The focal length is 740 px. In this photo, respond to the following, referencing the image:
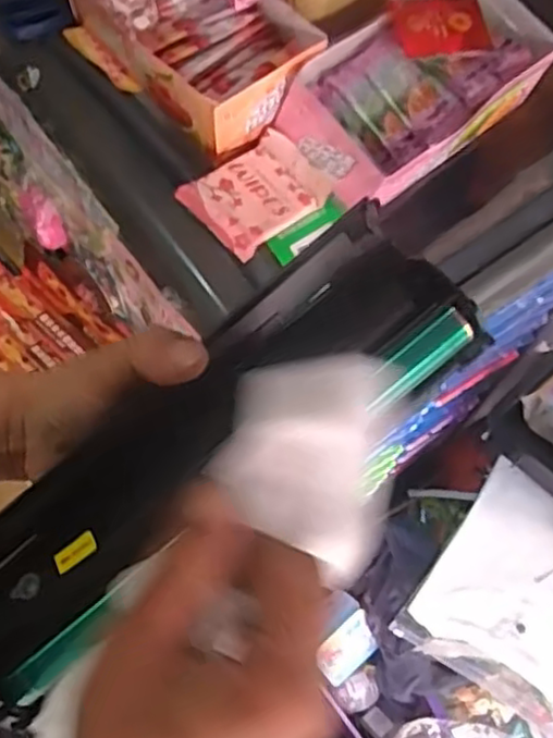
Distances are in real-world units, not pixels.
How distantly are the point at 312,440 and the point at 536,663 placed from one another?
0.789 metres

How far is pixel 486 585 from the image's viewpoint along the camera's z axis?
0.911 metres

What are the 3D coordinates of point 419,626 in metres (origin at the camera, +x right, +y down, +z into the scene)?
(0.177, 0.332, 0.938)

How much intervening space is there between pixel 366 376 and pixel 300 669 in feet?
0.337

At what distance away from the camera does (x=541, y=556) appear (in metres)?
0.900

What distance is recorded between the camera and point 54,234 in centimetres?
79.1

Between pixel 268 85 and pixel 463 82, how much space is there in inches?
7.01

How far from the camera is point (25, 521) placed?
0.311m

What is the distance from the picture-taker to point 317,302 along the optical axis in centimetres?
31.7

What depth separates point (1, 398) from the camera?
318 mm

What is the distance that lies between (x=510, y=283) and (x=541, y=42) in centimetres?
21.1

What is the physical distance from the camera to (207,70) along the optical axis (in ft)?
2.210

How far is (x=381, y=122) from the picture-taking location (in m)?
0.683

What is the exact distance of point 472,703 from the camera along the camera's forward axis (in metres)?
1.040

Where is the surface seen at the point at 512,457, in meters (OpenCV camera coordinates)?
(0.279, 0.114, 0.933)

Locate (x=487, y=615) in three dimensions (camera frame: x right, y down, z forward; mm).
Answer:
(252, 306, 913)
